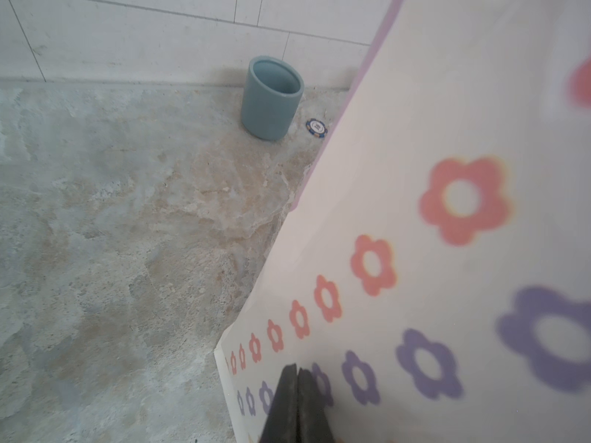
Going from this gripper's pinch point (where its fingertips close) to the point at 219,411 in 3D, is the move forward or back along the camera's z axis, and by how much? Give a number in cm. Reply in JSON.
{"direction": "forward", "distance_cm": 10.5}

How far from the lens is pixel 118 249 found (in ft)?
0.759

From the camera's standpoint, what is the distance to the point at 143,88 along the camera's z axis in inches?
13.58

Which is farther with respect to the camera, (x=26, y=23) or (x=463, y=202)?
(x=26, y=23)

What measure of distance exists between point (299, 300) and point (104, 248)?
218mm

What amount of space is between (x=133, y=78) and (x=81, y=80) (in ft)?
0.201

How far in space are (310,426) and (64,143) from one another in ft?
1.133

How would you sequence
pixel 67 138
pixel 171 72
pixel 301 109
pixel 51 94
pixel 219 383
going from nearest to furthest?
pixel 219 383
pixel 67 138
pixel 51 94
pixel 171 72
pixel 301 109

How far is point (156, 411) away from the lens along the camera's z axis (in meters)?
0.183

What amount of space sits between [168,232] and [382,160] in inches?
9.64

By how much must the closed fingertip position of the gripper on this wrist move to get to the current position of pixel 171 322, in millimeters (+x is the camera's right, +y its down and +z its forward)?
(-109, 29, 125)

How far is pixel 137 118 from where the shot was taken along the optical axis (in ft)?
1.037

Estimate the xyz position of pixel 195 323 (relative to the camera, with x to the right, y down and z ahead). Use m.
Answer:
(-0.092, 0.088, 0.223)

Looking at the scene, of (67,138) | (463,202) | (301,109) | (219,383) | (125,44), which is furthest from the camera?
(301,109)

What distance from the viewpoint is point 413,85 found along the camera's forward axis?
0.203 feet

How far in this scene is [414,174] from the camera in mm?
61

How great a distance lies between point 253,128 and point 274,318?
0.303 metres

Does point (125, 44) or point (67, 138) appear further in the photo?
point (125, 44)

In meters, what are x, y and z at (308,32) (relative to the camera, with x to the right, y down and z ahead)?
(0.023, -0.313, 0.453)

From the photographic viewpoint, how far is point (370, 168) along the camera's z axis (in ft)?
0.237

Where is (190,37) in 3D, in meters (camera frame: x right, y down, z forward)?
(-0.151, -0.245, 0.364)

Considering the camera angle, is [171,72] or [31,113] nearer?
[31,113]

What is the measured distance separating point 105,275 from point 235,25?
36.9 cm

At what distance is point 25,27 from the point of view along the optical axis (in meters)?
0.278

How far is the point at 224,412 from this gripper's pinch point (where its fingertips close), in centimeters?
15.1

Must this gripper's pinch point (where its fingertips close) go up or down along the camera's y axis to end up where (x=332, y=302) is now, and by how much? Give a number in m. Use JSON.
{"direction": "up", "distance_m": 0.028}

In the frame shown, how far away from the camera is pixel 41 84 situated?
0.292 m
